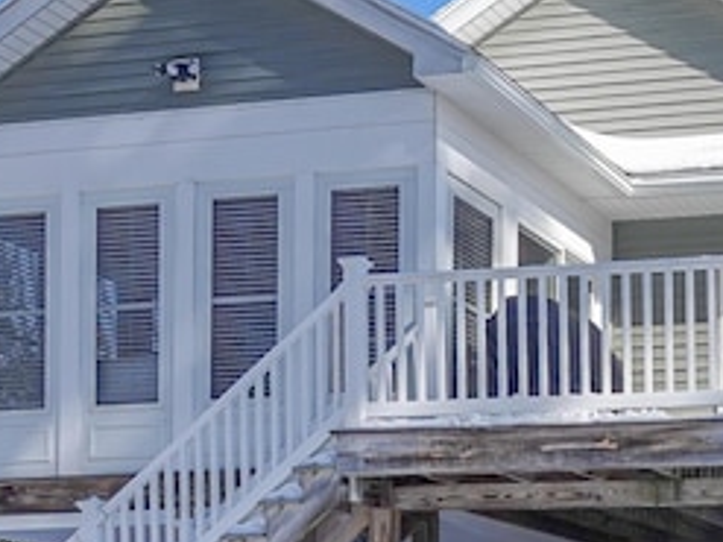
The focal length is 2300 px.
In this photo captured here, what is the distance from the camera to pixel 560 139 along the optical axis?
50.4ft

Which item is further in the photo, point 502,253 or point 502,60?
point 502,60

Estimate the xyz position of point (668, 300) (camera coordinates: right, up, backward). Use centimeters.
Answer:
(167, -16, -1247)

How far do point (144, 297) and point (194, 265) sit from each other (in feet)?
1.36

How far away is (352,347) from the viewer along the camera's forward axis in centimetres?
1327

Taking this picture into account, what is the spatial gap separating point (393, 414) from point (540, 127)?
9.05 feet

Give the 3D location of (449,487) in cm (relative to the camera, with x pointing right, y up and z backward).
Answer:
(52, -129, -1367)

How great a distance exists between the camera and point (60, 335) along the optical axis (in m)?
15.2

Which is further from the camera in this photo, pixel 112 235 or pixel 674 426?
pixel 112 235

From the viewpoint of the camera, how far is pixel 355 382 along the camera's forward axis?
43.7 feet

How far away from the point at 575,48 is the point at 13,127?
201 inches

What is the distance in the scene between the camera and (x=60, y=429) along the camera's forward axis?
15.2 meters

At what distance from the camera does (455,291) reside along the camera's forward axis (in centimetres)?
1347

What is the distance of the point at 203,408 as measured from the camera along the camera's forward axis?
14.8 metres

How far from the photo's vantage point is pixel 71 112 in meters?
15.4

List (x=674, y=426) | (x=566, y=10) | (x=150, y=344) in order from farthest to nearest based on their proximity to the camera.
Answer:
(x=566, y=10) > (x=150, y=344) > (x=674, y=426)

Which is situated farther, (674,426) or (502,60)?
(502,60)

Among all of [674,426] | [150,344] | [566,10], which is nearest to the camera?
[674,426]

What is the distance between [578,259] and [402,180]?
8.68 feet

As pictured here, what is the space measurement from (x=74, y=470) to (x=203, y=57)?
2808 millimetres

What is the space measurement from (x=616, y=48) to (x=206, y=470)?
231 inches

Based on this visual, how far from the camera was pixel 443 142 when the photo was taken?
14542 mm

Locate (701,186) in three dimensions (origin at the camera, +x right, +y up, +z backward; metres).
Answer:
(2.42, 0.61, -16.33)
